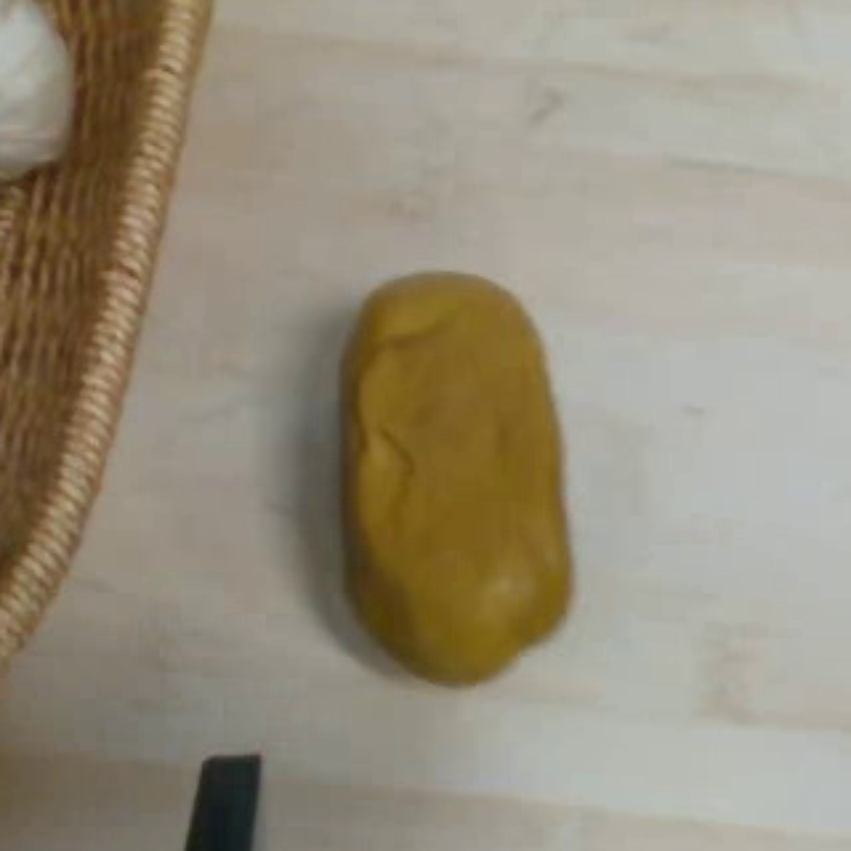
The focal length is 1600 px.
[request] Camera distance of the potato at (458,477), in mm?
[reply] 345 mm
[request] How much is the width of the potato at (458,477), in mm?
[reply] 48 mm
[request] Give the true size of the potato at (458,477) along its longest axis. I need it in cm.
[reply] 9.2 cm
